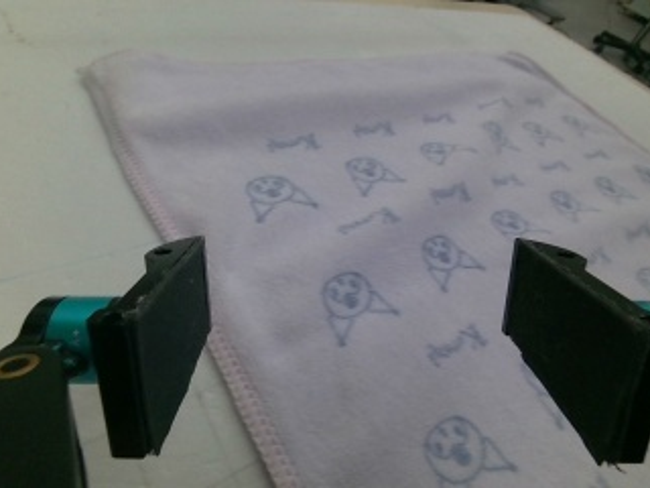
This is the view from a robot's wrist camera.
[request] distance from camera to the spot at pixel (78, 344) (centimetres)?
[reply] roughly 6.9 cm
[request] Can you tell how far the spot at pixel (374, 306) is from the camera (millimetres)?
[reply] roughly 164 mm
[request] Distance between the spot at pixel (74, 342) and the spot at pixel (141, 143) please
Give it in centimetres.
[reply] roughly 13.7 cm
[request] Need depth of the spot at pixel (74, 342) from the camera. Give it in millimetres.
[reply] roughly 69 mm
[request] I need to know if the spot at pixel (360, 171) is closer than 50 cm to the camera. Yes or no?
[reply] yes
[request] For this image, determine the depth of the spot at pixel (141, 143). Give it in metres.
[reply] roughly 0.187 m
